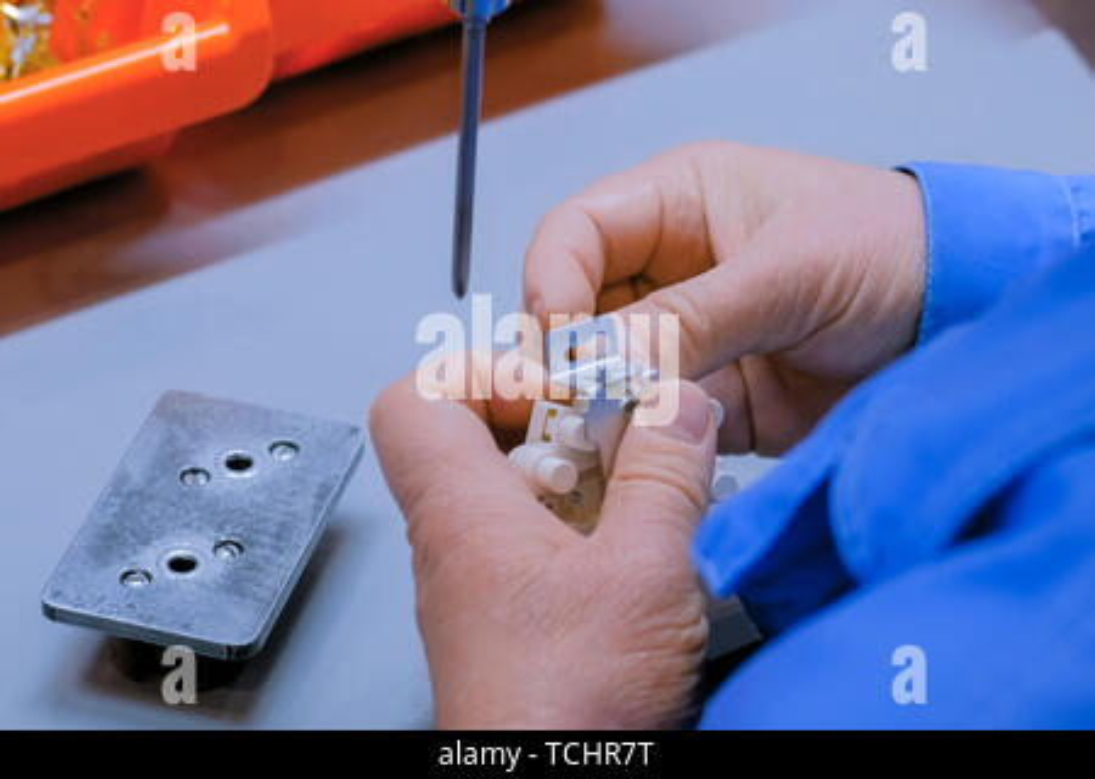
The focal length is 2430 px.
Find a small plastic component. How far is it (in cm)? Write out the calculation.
Position in the image: (590, 422)
Endpoints: (577, 529), (602, 317)
Size in pixels = √((602 − 577)² + (529 − 317)²) = 213 px
Physical size ≈ 6.2 cm
Distance from the camera = focal length × physical size / size in pixels = 2430 × 6.2 / 213 = 70.7 cm
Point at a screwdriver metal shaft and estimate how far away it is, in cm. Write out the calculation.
Position in the image: (468, 152)
Endpoints: (461, 298), (475, 18)
Size in pixels = √((475 − 461)² + (298 − 18)²) = 280 px
Physical size ≈ 7.9 cm
Distance from the camera = focal length × physical size / size in pixels = 2430 × 7.9 / 280 = 68.6 cm
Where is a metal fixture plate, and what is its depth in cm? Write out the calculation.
Position in the image: (205, 527)
Endpoints: (74, 624), (332, 422)
Size in pixels = √((332 − 74)² + (624 − 422)²) = 328 px
Physical size ≈ 9.9 cm
Distance from the camera = focal length × physical size / size in pixels = 2430 × 9.9 / 328 = 73.3 cm
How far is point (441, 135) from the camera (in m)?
0.902
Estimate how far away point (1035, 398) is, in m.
0.570
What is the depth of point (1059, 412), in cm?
56.8
